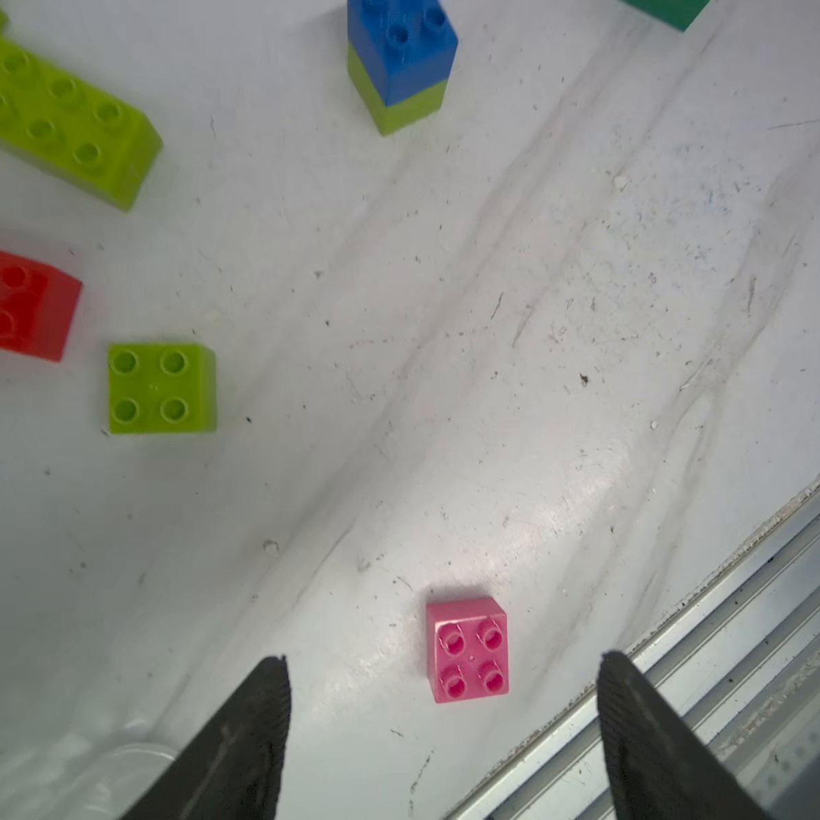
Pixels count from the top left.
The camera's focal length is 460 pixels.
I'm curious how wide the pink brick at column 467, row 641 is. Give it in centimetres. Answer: 3.4 cm
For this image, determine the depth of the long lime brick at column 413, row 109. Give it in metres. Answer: 0.199 m
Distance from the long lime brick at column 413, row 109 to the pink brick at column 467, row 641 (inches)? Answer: 8.4 in
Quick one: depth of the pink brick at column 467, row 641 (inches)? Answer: 7.6 in
